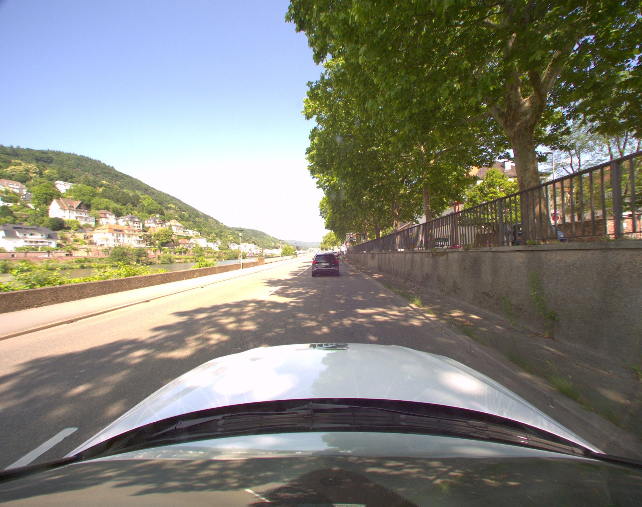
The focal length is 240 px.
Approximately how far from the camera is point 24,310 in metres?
7.59

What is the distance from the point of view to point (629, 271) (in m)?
2.73

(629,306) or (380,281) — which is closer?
(629,306)

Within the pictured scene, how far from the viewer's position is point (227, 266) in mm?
22865

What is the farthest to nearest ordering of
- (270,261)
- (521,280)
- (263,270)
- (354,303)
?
1. (270,261)
2. (263,270)
3. (354,303)
4. (521,280)

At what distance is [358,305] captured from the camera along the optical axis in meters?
6.81

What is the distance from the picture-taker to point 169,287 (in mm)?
12379

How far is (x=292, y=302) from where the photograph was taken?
742 centimetres

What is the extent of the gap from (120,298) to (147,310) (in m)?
3.54

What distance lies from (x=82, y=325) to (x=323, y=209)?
138 ft

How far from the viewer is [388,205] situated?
2761 cm

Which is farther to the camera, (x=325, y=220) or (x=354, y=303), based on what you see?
(x=325, y=220)

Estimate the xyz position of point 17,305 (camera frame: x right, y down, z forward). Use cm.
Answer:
(-963, 165, 751)

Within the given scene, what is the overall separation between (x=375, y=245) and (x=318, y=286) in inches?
369

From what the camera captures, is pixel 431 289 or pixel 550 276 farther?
pixel 431 289

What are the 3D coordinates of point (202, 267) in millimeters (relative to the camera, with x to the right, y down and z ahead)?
(-10375, 1275, 20307)

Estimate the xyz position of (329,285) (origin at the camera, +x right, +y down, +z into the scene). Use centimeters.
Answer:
(19, 152, 1122)

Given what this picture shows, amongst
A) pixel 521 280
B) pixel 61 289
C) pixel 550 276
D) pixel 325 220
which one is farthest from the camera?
pixel 325 220

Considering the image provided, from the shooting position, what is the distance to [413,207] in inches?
1249

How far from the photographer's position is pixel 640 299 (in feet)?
8.65

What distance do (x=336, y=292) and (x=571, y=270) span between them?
21.4 ft

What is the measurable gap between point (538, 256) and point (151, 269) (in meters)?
18.9

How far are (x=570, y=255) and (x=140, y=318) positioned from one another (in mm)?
9004
